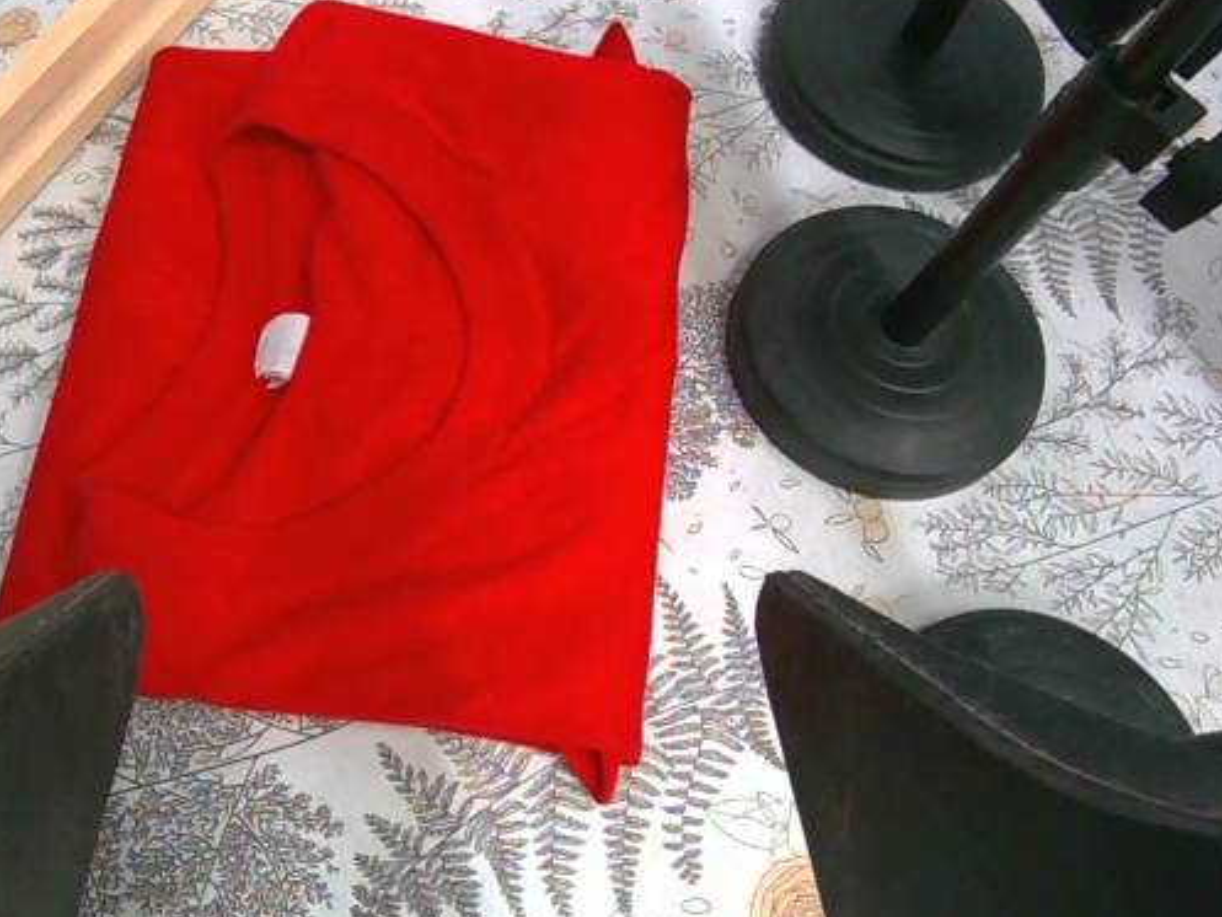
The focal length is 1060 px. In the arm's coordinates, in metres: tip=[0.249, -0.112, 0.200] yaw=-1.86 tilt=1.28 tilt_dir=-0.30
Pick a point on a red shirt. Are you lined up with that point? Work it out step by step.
Red shirt: at (404, 178)
Where the gripper would land, going straight down: (428, 751)
Error right in the picture ≈ -0.012 m
Error up in the picture ≈ 0.185 m
Picture right, in the arm's axes = (cos(yaw), sin(yaw)) = (cos(-1.86), sin(-1.86)) = (-0.285, -0.958)
Picture up, in the arm's axes = (-sin(yaw), cos(yaw)) = (0.958, -0.285)
Move = error right × picture right + error up × picture up = -0.012 × (-0.285, -0.958) + 0.185 × (0.958, -0.285) = (0.181, -0.041) m
Goal = tip + move = (0.249, -0.112) + (0.181, -0.041) = (0.430, -0.153) m
Length of the move = √(0.181² + (-0.041)²) = 0.186 m
Lined up (within 0.02 m)? 0.186 ≥ 0.02, so no
